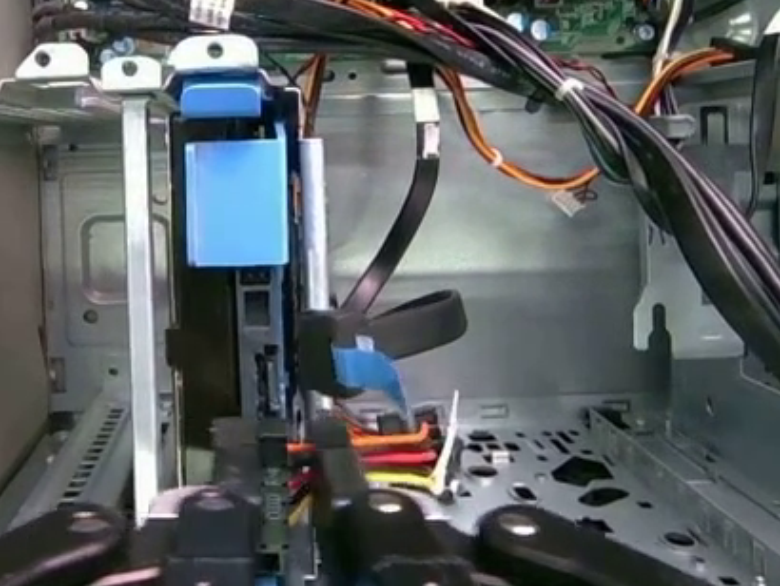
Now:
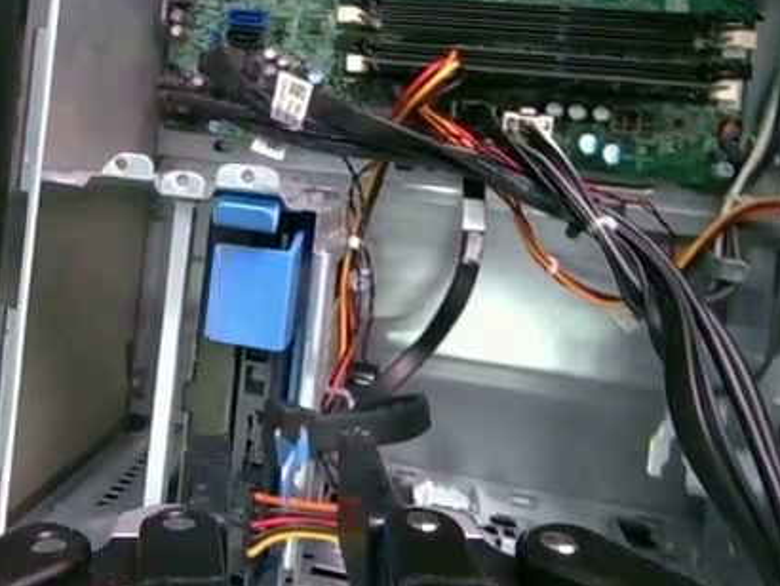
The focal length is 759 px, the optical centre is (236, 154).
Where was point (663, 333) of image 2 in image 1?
[651, 191]
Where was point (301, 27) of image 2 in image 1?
out of view
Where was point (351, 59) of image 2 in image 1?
out of view
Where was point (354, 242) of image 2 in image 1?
hidden
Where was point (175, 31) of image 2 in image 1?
out of view
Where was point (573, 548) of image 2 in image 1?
on the gripper
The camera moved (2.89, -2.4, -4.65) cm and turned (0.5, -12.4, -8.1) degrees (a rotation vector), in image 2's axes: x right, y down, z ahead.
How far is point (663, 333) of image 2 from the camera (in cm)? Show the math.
Same point in image 1: (651, 191)
Lens distortion: small
With the camera's turn undone = (651, 191) rotated by (-0.5, 12.4, 8.1) degrees = (885, 285)
Parallax in x = 885 - 663 = 222 px
Pixels from centre = 885 - 236 = 649 px
Depth = (focal length * move right - pixels from centre * move ahead) / parallax = (759 * 2.89 - 649 * (-4.65)) / 222 = (2193.51 - (-3017.85)) / 222 = 5211.36 / 222 = 23.5 cm
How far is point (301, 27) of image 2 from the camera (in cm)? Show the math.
Same point in image 1: out of view, so can't triangulate
Estimated depth: about 33.9 cm
